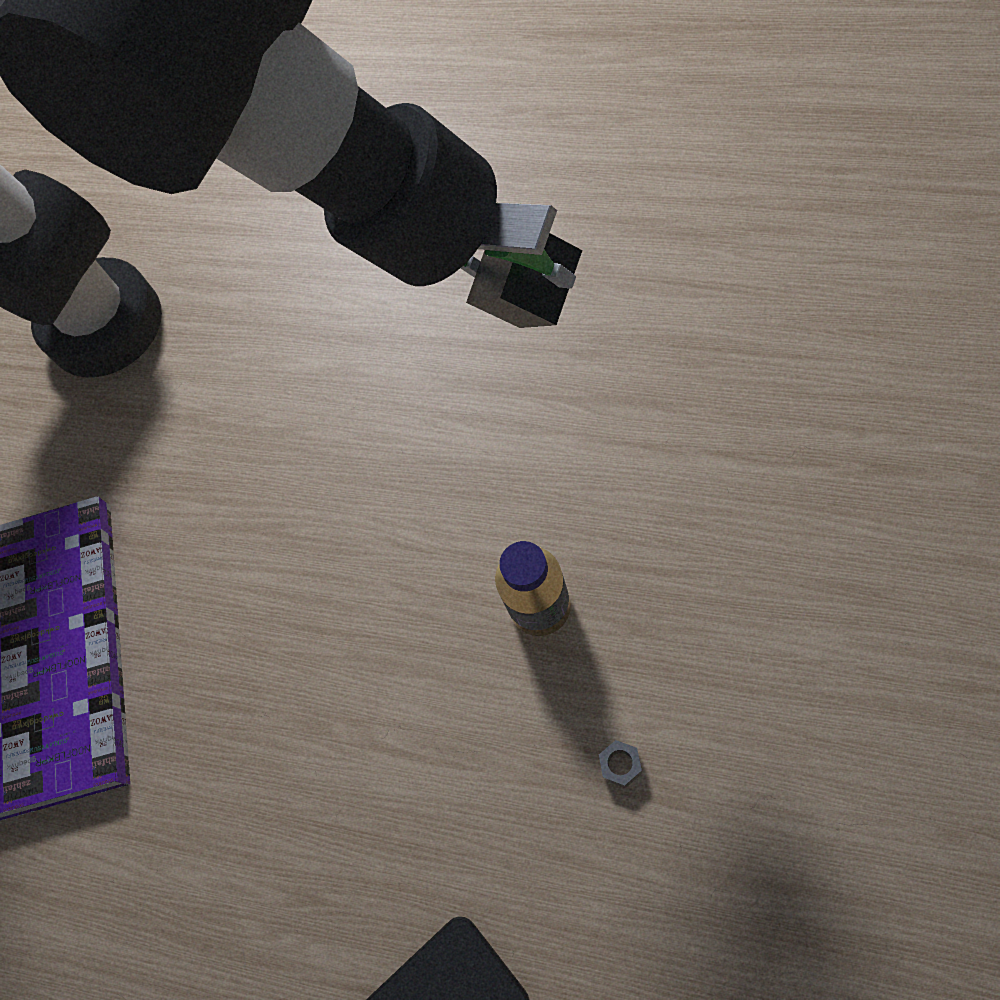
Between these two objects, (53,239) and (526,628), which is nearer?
(526,628)

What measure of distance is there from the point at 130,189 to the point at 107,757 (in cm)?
54.3

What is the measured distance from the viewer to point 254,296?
0.879 metres

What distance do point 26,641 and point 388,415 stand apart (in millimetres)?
324

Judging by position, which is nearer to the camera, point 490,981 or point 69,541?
point 490,981

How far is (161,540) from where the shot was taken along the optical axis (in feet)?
2.608

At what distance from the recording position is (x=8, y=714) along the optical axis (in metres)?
0.734

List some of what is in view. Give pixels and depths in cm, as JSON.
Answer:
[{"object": "nut", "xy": [613, 751], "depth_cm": 66.0}]

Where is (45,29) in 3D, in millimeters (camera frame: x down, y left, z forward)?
(-149, 144, 317)

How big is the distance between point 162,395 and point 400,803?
15.96 inches

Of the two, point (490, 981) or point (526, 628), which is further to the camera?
point (526, 628)

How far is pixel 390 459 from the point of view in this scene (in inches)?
31.14

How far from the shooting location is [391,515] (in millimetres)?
771

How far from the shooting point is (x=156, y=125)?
34.3 cm

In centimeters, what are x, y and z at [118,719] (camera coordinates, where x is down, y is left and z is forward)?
(16.0, 27.7, 72.8)

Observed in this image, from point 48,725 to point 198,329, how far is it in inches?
13.84

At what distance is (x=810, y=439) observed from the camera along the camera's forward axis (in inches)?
29.16

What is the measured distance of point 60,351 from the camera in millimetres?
844
